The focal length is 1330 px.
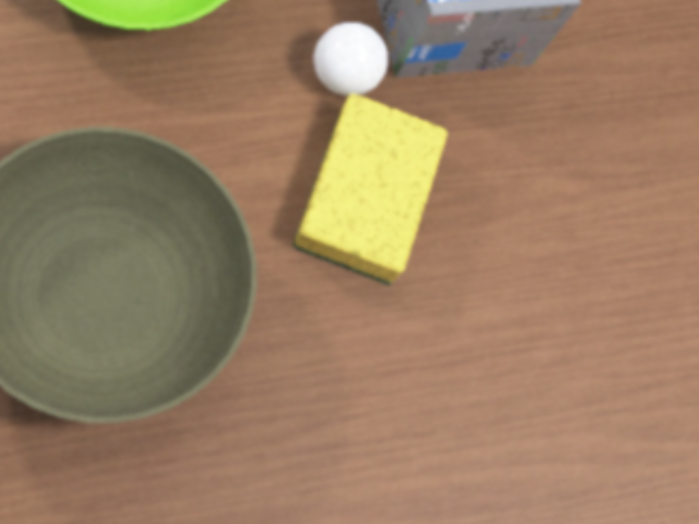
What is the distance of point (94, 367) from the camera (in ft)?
2.56

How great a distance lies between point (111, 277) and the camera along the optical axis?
802 mm

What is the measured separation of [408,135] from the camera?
0.85 meters

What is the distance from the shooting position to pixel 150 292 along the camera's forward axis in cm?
80.5

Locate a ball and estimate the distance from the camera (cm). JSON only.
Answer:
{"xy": [350, 58], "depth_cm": 84.1}

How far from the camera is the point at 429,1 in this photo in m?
0.82

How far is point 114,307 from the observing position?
31.38 inches
